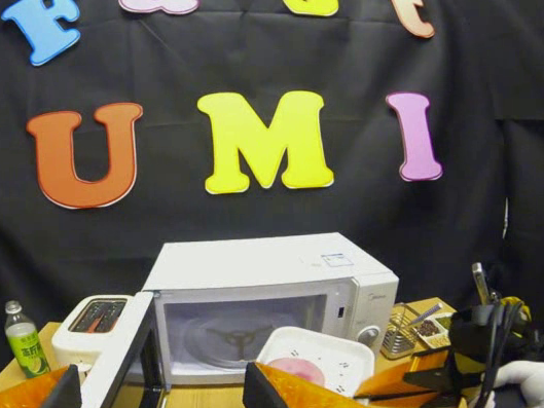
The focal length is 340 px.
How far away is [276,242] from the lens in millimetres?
687

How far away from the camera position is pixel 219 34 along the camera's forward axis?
0.793 meters

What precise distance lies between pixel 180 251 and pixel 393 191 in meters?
0.629

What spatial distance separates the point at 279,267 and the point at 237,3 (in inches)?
32.43

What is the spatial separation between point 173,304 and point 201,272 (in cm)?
7.4

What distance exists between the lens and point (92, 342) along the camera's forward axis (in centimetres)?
39.4

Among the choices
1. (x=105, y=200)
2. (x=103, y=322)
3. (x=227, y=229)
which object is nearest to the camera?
(x=103, y=322)

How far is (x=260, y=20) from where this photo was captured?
0.820 m

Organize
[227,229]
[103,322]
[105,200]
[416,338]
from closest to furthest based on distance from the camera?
[103,322], [416,338], [105,200], [227,229]

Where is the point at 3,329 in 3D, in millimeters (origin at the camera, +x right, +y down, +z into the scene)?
(-761, 425, 655)

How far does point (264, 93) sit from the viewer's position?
0.841 m

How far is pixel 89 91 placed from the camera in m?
0.708

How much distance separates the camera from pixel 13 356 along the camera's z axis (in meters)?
0.674

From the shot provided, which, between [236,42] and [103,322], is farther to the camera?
[236,42]

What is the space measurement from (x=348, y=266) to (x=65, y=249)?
663mm

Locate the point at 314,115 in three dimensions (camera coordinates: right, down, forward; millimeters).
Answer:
(127, -272, 876)

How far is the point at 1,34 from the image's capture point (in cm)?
59.2

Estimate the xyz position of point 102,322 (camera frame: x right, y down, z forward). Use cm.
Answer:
(-27.3, 22.6, 45.9)

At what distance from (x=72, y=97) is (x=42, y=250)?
0.469m

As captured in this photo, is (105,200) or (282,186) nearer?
(105,200)

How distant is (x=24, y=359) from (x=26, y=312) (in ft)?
1.213

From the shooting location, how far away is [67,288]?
69.9 cm

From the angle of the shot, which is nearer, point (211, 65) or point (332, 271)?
point (332, 271)
